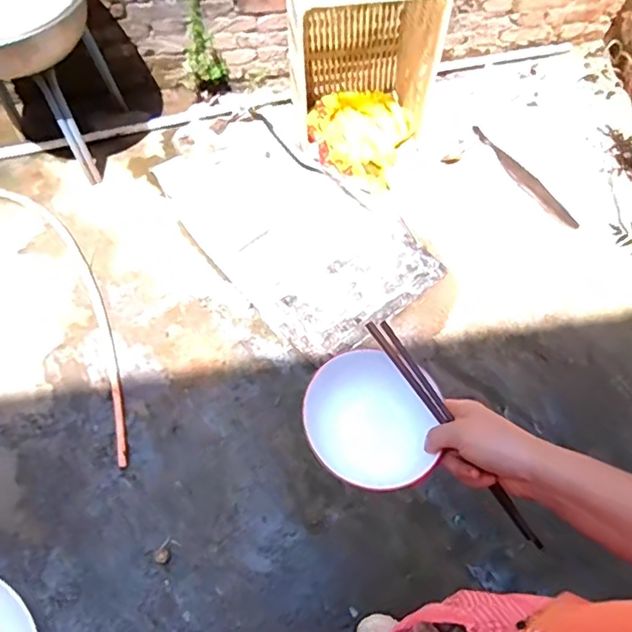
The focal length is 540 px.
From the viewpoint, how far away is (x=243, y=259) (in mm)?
1595

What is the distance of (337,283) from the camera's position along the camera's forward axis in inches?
62.09

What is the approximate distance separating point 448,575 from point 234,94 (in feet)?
5.217

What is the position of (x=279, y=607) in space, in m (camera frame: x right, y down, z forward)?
(-0.081, 0.648, 1.202)

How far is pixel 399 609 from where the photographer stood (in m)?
1.187

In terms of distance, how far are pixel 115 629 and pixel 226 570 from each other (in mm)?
257

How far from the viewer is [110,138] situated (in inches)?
69.75

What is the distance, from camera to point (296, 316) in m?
1.525

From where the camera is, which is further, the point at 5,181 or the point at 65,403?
the point at 5,181

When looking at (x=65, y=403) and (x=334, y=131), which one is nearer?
(x=65, y=403)

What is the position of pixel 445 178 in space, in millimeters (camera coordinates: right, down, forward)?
(422, -450, 1760)

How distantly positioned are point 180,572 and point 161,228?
96.0 cm

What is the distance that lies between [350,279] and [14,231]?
3.376ft

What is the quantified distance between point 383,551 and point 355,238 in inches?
34.18

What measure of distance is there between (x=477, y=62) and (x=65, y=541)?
191.2 cm

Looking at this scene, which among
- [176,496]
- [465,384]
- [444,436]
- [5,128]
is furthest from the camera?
[5,128]

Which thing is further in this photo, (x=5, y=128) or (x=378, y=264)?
(x=5, y=128)

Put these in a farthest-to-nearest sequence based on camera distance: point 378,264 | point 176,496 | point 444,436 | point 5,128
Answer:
1. point 5,128
2. point 378,264
3. point 176,496
4. point 444,436

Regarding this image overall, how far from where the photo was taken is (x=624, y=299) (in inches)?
65.91

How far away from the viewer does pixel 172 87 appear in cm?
186.9

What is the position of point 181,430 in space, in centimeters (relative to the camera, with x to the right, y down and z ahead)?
(-34.4, 29.3, 137.9)

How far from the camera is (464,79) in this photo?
1.838 m

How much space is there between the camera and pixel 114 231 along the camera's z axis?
1652mm
